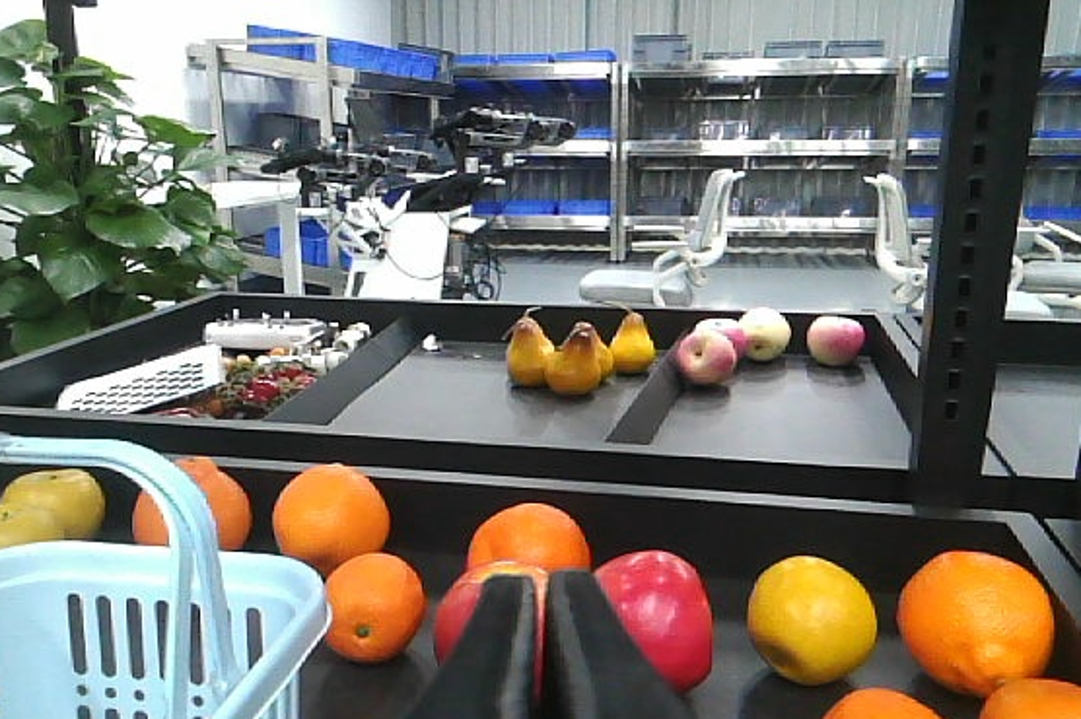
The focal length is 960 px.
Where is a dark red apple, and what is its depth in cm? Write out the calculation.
Pixel: (658, 593)
Endpoints: (635, 553), (704, 677)
Apparent span = sqrt((704 - 635)^2 + (677 - 553)^2) = 142 px
Real span: about 8.7 cm
Distance from the camera = focal length * real span / apparent span = 960 * 8.7 / 142 = 58.8 cm
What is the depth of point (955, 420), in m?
0.757
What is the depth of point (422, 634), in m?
0.707
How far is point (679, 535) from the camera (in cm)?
79.8
